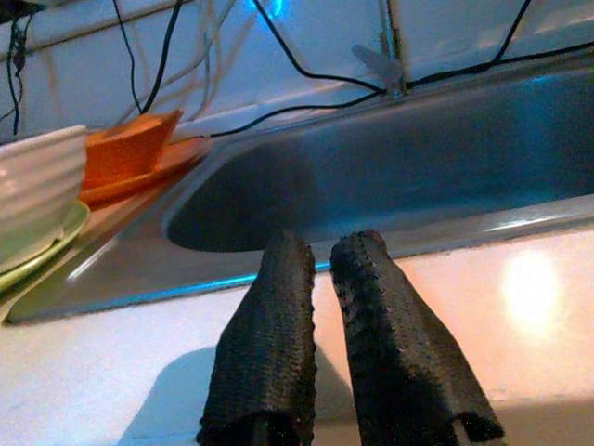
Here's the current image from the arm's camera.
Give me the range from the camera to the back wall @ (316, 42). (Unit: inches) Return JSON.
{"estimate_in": 20.4}
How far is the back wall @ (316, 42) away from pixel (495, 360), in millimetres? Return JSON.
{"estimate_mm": 508}
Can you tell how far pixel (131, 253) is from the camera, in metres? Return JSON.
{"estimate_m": 0.220}
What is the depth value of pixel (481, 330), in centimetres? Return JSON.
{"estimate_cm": 10.5}
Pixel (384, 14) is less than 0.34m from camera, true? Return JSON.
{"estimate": false}
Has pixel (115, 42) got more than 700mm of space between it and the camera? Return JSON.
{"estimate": false}
